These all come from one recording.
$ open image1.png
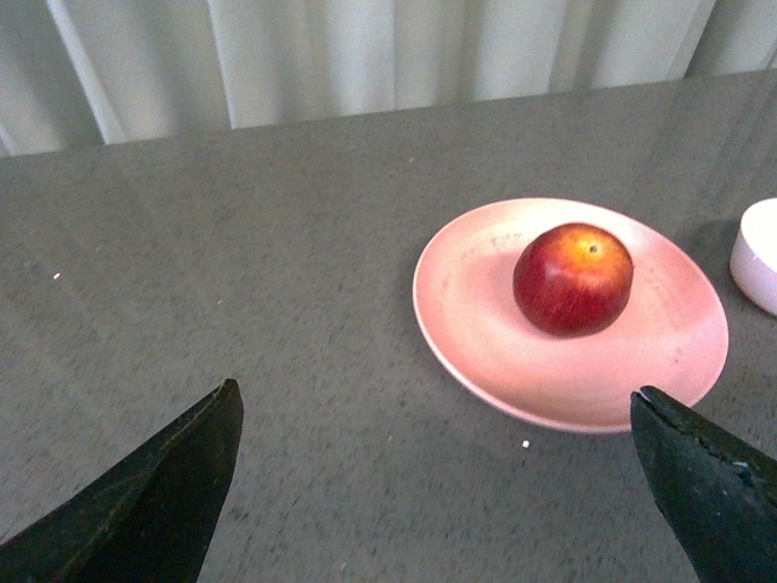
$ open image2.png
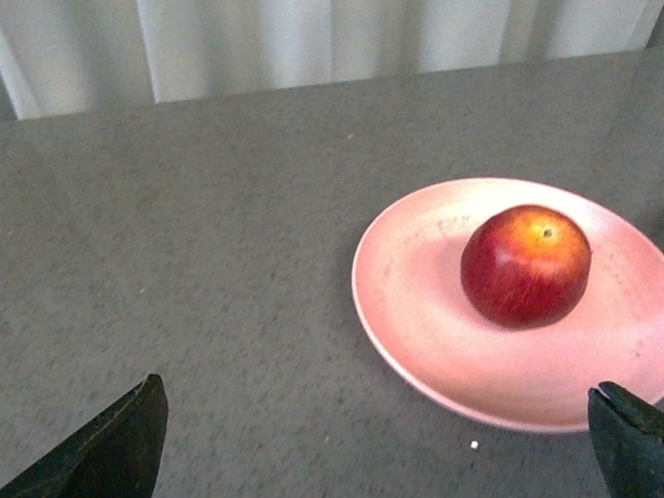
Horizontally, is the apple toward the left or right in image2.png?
right
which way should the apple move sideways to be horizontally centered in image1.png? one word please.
left
